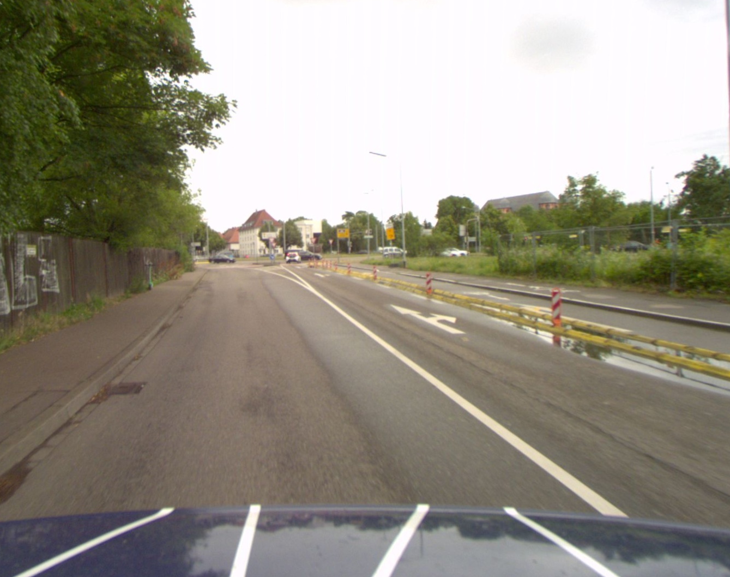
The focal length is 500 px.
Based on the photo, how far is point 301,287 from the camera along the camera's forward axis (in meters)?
22.7

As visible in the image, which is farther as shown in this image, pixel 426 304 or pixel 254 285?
pixel 254 285

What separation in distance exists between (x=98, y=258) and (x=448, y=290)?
1283 cm

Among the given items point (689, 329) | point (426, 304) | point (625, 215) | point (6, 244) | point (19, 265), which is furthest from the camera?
point (625, 215)

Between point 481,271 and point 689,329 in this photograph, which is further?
point 481,271

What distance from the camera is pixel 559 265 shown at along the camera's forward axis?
21.0 m

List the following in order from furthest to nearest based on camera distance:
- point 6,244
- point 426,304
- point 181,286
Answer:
point 181,286 → point 426,304 → point 6,244

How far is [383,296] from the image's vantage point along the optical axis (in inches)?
705

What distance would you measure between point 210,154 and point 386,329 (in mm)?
5464

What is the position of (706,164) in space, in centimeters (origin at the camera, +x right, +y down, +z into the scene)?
(3497, -1351, 6170)

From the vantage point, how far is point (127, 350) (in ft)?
26.0

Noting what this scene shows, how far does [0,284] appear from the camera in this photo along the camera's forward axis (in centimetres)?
763

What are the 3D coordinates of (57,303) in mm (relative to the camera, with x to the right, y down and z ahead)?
(-7267, 398, 10465)

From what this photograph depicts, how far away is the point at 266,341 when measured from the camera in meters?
9.41

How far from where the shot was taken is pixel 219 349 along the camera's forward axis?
8.63 metres

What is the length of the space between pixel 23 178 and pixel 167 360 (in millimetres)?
3690

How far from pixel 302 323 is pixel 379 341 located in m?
3.04

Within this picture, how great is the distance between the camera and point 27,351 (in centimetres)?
750

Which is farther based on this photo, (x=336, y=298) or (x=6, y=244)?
(x=336, y=298)

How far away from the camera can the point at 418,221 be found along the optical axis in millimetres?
63947

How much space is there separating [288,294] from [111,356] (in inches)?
476

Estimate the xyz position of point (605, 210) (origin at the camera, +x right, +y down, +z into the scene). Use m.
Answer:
(12.20, -4.23, 29.73)

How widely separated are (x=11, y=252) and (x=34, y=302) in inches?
56.8
